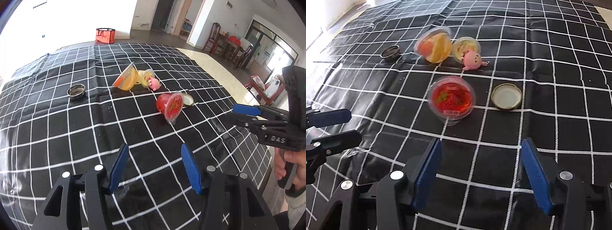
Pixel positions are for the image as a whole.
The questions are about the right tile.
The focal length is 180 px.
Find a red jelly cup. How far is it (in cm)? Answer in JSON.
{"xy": [451, 99], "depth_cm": 21.6}
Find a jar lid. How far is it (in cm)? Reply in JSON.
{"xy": [506, 97], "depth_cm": 24.0}
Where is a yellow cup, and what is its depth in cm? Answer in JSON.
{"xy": [466, 47], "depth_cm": 28.3}
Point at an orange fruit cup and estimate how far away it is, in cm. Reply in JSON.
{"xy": [434, 44], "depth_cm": 27.4}
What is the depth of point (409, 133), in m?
0.224
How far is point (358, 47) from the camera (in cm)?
39.1
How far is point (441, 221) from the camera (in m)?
0.154
